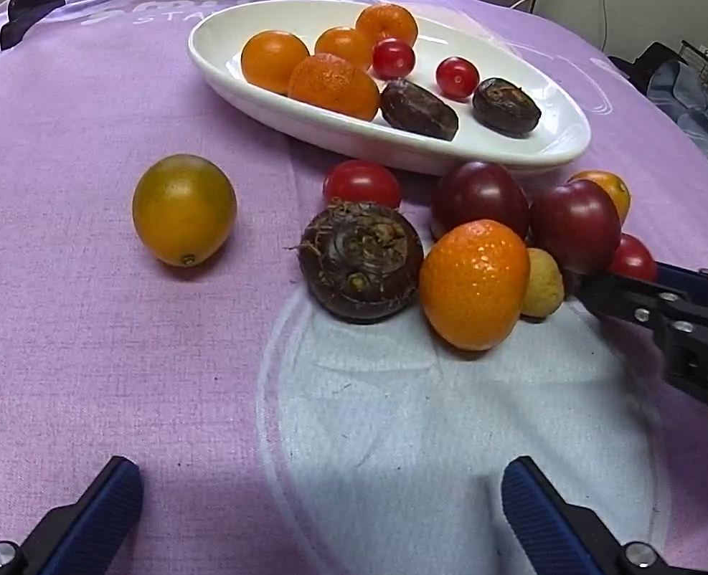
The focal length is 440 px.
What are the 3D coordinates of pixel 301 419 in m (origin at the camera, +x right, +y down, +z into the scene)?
(-0.015, 0.038, 0.124)

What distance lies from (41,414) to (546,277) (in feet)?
0.59

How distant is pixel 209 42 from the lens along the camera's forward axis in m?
0.23

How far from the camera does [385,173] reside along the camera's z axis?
171mm

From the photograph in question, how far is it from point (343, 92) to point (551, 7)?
1231mm

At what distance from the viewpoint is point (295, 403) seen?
12.7 cm

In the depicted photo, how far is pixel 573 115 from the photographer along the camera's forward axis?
257 millimetres

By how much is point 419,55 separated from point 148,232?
28.3 cm

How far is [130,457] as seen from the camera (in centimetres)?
10.5

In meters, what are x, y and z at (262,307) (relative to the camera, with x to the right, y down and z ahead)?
(-0.031, 0.006, 0.148)

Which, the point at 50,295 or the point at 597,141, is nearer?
the point at 50,295

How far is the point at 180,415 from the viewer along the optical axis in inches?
4.61

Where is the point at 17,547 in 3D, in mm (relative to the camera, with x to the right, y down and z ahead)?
(-64, 48, 55)

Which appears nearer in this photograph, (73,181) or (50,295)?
(50,295)

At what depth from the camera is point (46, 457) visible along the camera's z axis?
9.8 cm

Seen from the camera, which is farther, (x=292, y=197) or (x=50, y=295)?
(x=292, y=197)

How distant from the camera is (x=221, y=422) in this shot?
11.9 centimetres

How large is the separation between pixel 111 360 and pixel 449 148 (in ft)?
0.48

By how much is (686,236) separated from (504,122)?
0.16m

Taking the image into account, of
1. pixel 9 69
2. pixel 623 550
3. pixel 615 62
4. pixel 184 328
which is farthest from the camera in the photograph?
pixel 615 62

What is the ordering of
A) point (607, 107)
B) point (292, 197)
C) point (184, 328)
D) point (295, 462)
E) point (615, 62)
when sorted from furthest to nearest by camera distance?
point (615, 62)
point (607, 107)
point (292, 197)
point (184, 328)
point (295, 462)

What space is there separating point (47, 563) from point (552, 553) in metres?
0.10

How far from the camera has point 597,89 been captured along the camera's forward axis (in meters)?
0.40
